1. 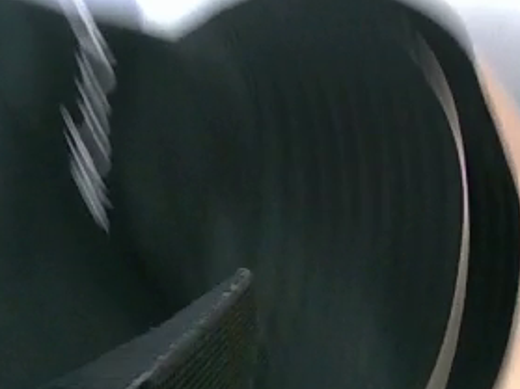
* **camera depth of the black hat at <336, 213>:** 0.264 m.
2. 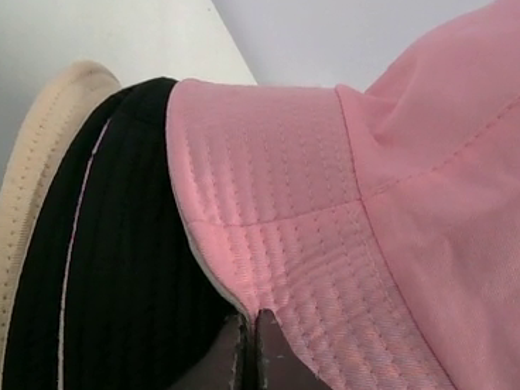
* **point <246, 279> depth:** 0.157 m.
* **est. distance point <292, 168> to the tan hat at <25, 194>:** 0.081 m.
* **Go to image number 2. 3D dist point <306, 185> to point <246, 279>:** 0.038 m.
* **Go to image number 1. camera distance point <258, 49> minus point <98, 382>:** 0.216 m.
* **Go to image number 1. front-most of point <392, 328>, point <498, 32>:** Point <392, 328>.
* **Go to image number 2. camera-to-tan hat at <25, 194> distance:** 0.161 m.
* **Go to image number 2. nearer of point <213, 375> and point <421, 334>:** Point <213, 375>.
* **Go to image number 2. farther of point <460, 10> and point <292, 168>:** Point <460, 10>.
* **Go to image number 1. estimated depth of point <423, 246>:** 0.243 m.
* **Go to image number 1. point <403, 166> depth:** 0.254 m.
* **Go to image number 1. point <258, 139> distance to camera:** 0.300 m.
